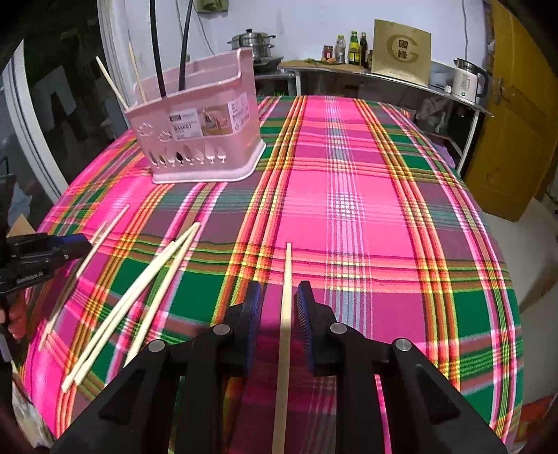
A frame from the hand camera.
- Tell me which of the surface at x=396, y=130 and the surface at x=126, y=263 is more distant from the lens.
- The surface at x=396, y=130
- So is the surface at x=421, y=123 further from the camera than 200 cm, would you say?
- No
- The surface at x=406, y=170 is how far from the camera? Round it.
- Approx. 21 cm
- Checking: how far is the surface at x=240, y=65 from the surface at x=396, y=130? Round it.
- Approx. 28 cm
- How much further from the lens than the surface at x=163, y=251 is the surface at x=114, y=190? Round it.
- Approx. 9 cm
